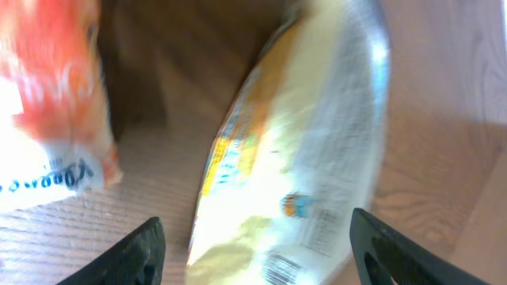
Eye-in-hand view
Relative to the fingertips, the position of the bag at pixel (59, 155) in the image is higher.
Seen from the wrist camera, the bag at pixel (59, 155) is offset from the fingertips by 6.3 cm left.
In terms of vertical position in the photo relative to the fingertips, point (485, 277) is further down.
